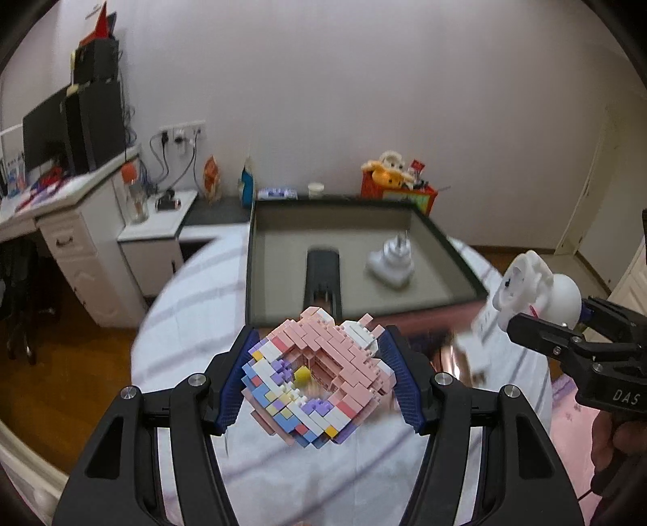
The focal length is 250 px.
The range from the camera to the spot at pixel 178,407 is 0.061 metres.
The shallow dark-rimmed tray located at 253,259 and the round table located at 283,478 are 0.227 metres apart.
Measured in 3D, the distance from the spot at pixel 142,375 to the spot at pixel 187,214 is 0.973 metres.
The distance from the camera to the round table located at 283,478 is 0.146 metres.
